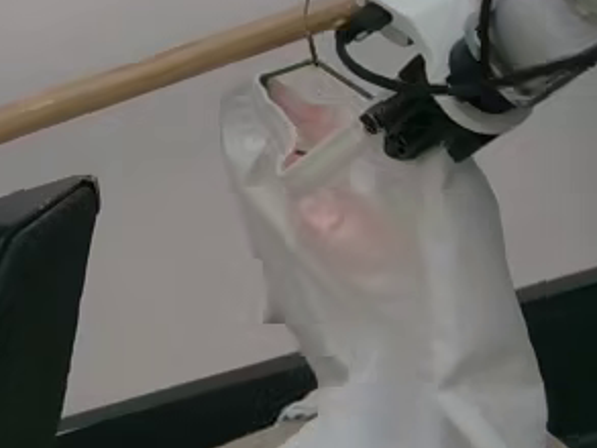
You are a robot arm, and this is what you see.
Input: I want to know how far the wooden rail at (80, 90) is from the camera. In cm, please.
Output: around 66.9 centimeters
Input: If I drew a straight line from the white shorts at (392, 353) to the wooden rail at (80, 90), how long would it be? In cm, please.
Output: around 33.9 centimeters
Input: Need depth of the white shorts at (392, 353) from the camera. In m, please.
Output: around 0.544 meters
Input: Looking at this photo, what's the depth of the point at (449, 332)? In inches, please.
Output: around 19.7 inches
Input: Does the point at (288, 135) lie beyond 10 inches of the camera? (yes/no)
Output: yes
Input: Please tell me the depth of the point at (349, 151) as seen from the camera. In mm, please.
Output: around 507 millimeters
